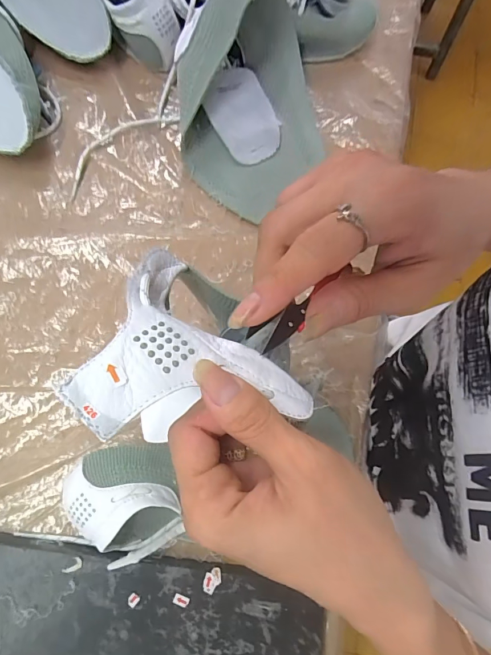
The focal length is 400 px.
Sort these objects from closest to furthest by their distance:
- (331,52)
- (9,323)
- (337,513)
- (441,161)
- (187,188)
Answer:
(337,513)
(9,323)
(187,188)
(331,52)
(441,161)

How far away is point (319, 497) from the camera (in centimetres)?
14.4

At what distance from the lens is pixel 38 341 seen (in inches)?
13.84

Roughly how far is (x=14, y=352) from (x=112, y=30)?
1.139 ft

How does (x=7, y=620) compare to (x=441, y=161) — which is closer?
(x=7, y=620)

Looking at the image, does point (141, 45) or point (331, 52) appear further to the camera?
point (331, 52)

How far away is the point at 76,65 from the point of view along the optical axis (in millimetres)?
457

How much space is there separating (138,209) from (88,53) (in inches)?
6.83

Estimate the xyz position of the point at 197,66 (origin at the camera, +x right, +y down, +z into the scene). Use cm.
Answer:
(-4.7, -23.0, 40.2)

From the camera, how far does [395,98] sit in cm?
49.9

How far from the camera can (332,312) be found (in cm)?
17.8

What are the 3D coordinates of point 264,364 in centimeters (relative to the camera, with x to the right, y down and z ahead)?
(0.7, 1.7, 17.4)

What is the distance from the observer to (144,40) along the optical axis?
1.453ft

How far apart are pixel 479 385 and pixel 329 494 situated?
0.124 meters

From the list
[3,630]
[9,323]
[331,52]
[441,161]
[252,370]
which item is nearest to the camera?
[252,370]

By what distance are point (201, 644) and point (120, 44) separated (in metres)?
0.584

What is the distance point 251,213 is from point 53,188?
0.198 metres

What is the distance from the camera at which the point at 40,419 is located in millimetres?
327

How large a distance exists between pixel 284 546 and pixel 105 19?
1.657ft

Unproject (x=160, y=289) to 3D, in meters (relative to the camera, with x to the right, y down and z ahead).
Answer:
(-0.043, -0.017, 0.199)

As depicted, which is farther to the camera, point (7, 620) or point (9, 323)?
point (9, 323)

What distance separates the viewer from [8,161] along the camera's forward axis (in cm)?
40.9

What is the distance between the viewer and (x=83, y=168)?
0.415 m
